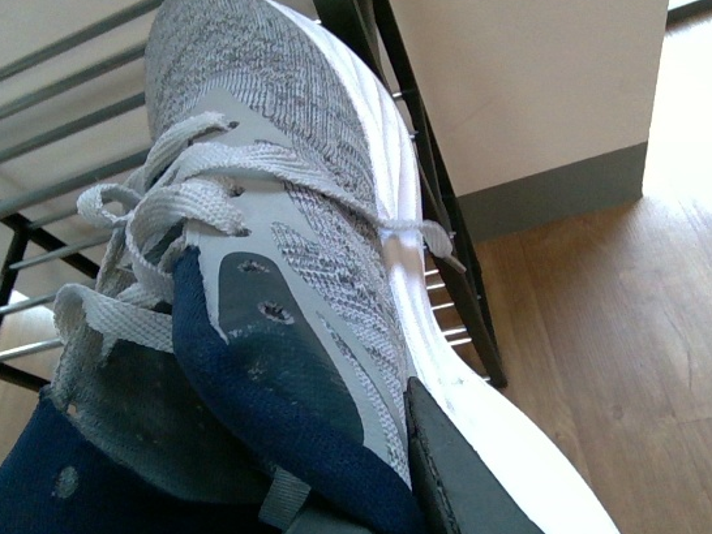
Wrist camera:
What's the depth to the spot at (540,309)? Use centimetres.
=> Around 66.9 cm
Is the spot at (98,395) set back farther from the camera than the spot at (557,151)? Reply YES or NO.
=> NO
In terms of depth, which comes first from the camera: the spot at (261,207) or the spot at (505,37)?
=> The spot at (261,207)
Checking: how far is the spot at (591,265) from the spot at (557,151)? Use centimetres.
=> Around 16.9 cm
